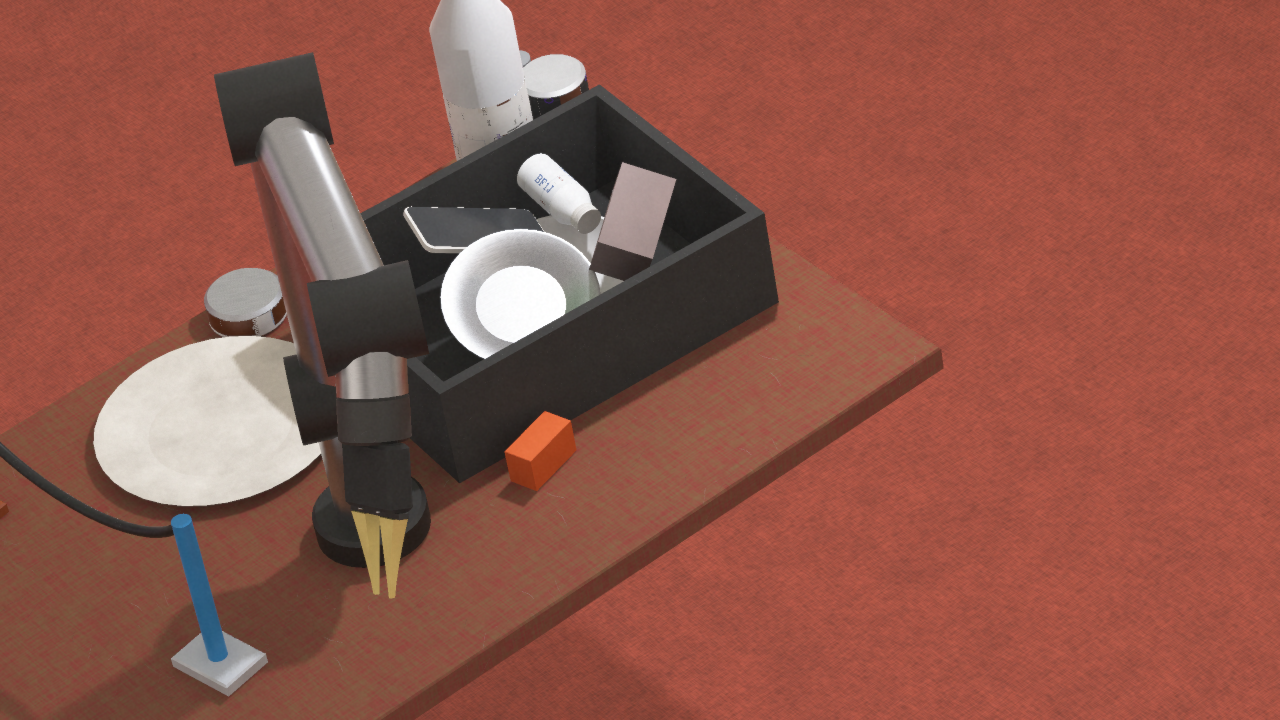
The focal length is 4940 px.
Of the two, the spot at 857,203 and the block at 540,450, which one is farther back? The spot at 857,203
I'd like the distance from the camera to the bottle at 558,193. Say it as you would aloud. Seventeen feet
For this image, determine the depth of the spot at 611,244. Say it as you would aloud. Sixteen feet
